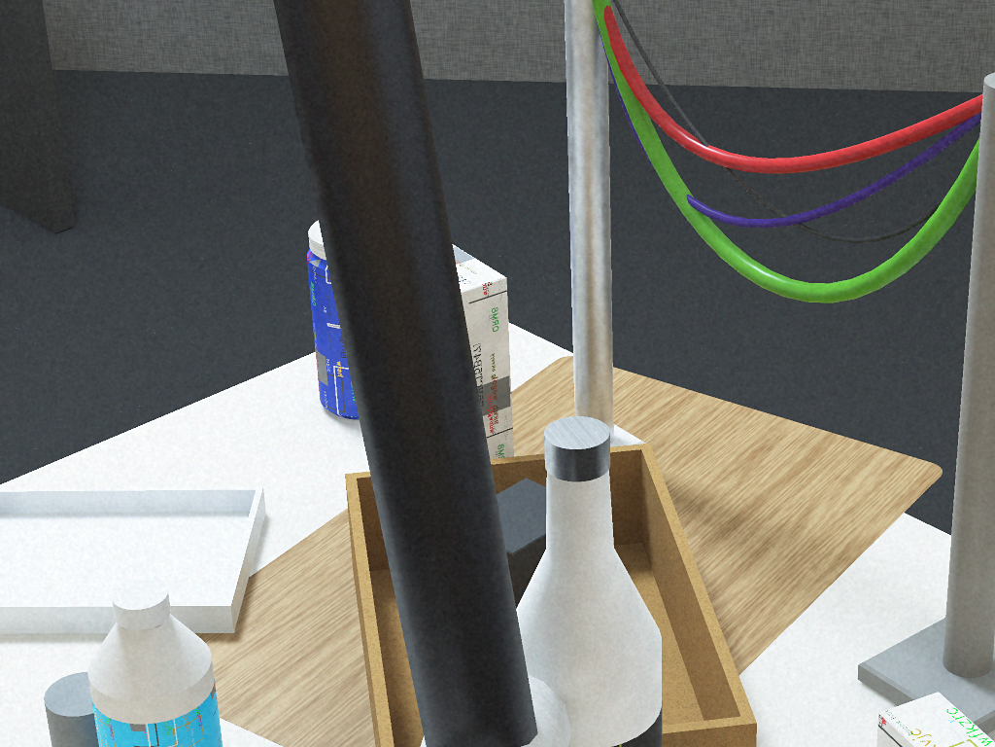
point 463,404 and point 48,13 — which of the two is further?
point 48,13

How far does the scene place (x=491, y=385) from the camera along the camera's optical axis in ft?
4.70

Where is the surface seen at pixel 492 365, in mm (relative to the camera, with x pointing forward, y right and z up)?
(1426, -4, 5)

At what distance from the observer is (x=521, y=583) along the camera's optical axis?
1.31m

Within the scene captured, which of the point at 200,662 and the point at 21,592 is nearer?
the point at 200,662

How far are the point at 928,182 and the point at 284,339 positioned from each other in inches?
47.94

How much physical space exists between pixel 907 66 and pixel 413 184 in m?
3.53

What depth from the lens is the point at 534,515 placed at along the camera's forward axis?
1.33 metres

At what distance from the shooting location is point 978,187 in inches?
45.18

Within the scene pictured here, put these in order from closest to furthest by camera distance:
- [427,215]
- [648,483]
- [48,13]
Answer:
[427,215] → [648,483] → [48,13]

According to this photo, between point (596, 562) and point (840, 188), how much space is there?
293.3 centimetres

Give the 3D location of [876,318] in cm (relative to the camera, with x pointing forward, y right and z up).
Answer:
(340.9, 59.5, 8.6)

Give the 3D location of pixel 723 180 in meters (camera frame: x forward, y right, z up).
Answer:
(3.903, 0.405, 0.346)

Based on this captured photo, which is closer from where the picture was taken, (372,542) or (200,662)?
(200,662)

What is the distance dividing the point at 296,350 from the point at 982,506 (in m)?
2.24

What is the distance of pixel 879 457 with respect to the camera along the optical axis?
5.049ft

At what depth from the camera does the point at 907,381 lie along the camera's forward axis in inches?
127.03

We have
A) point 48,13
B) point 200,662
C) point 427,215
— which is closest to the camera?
point 427,215

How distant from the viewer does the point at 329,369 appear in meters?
1.60

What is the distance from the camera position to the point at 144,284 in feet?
11.88

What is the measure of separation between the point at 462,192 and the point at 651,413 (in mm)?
2330

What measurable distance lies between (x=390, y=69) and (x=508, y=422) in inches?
25.81

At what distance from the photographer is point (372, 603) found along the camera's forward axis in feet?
4.17
